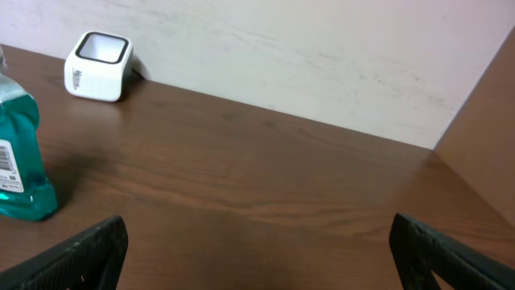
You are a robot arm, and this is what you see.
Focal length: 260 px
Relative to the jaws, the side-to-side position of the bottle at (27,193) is 19.7 cm left.
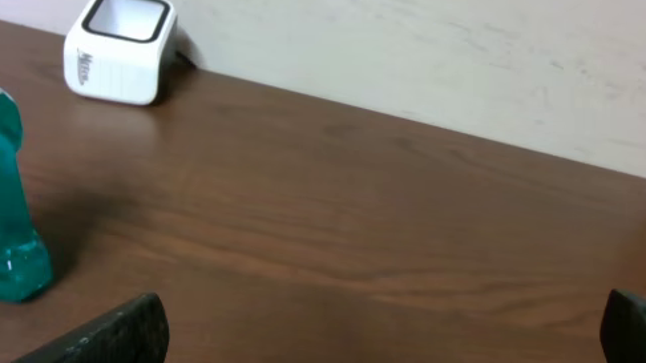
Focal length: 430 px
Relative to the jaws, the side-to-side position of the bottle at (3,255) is 19.6 cm left.
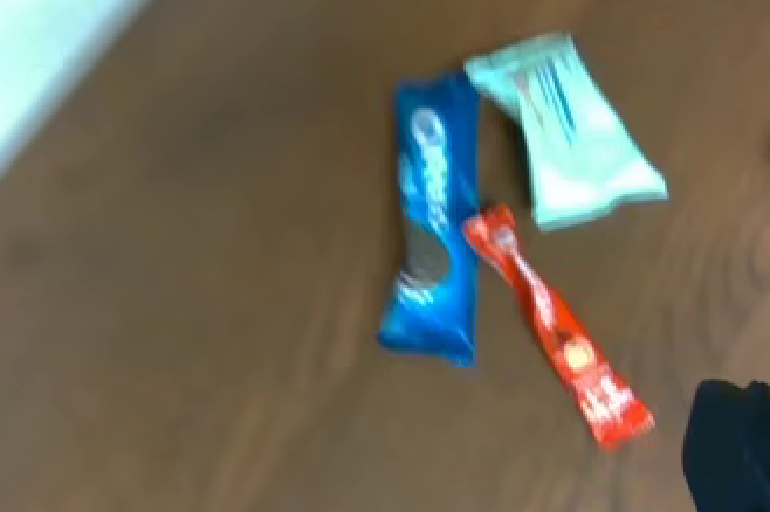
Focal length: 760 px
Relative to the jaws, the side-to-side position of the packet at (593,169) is 19.9 cm right.
